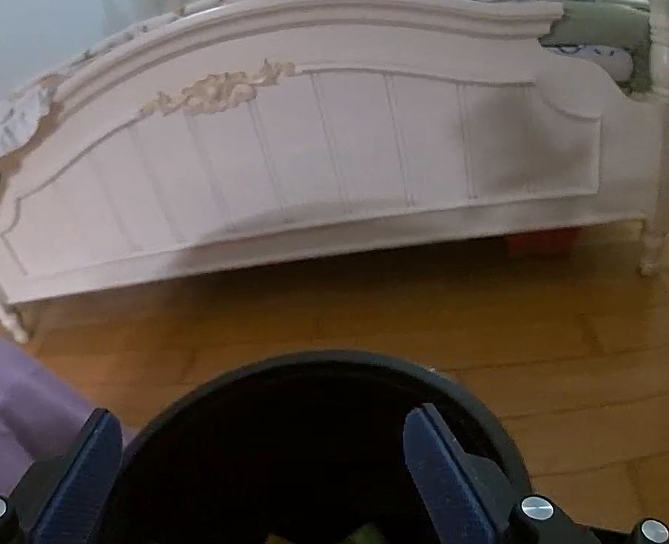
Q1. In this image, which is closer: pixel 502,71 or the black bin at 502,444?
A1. black bin at 502,444

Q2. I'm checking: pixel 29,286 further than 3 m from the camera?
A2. No.

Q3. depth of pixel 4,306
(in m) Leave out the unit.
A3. 1.198

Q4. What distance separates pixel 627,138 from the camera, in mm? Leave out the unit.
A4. 812

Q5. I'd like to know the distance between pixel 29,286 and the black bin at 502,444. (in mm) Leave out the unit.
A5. 1386

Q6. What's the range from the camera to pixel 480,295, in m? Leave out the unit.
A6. 1.040

